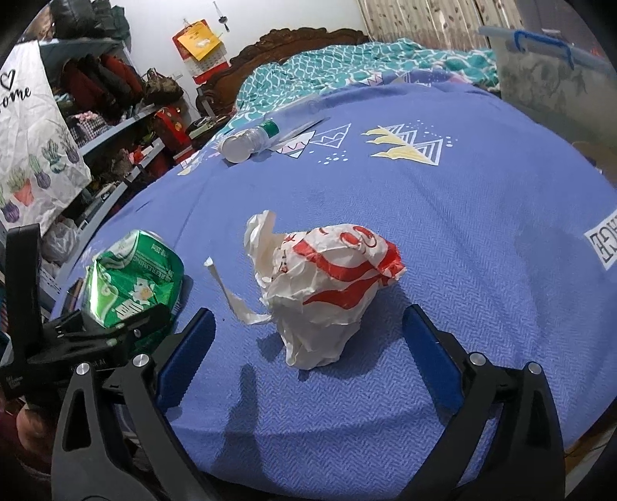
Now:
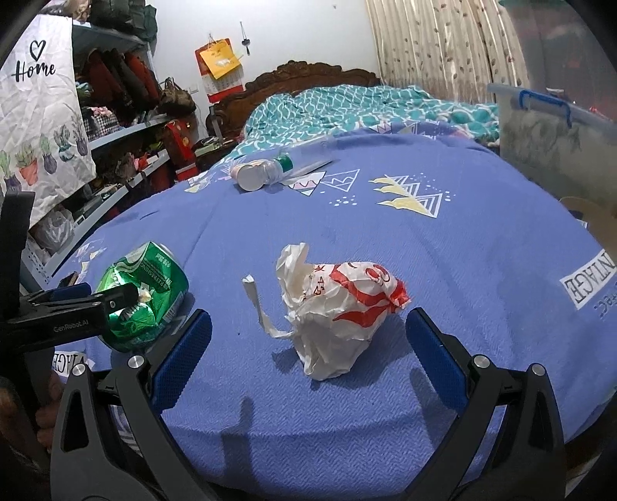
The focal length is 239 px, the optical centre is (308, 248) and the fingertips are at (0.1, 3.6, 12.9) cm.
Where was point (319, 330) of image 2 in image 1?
[292, 315]
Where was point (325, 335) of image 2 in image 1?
[301, 321]
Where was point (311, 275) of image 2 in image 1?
[280, 248]
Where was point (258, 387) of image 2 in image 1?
[244, 379]
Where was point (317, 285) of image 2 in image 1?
[282, 261]
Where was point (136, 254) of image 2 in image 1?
[125, 247]
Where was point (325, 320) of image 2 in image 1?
[294, 303]
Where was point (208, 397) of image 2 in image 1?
[197, 392]
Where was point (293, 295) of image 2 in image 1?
[264, 273]
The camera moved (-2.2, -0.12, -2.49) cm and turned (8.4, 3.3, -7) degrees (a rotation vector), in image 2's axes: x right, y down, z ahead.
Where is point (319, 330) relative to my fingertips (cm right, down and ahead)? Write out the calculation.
Same point in image 1: (292, 315)
Lens distortion: small
With the camera's turn undone = (292, 315) rotated by (-8.4, -3.3, 7) degrees = (266, 352)
Disparity in x = 266 - 319 = -53 px
Pixels from centre = 266 - 308 = -42 px
Depth = (focal length * move right - pixels from centre * move ahead) / disparity = (239 * (-2.2) - (-42) * (-2.49)) / (-53) = (-525.8 - 104.58) / (-53) = -630.38 / (-53) = 11.9 cm
Right of the camera ~ 0.6 cm
Down from the camera ~ 4.3 cm
Offset = (right, down, depth) - fingertips = (0.6, 4.3, 11.9) - (0.1, 3.6, 12.9) = (0.5, 0.7, -1.0) cm
Between the fingers? yes
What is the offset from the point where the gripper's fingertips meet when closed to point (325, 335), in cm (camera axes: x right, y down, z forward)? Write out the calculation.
Same point in image 1: (301, 321)
Lens distortion: small
With the camera's turn undone = (301, 321) rotated by (-8.4, -3.3, 7) degrees = (275, 359)
Disparity in x = 275 - 325 = -50 px
Pixels from centre = 275 - 308 = -33 px
Depth = (focal length * move right - pixels from centre * move ahead) / disparity = (239 * (-2.2) - (-33) * (-2.49)) / (-50) = (-525.8 - 82.17) / (-50) = -607.97 / (-50) = 12.2 cm
Right of the camera ~ 0.9 cm
Down from the camera ~ 4.7 cm
Offset = (right, down, depth) - fingertips = (0.9, 4.7, 12.2) - (0.1, 3.6, 12.9) = (0.8, 1.1, -0.7) cm
Between the fingers? yes
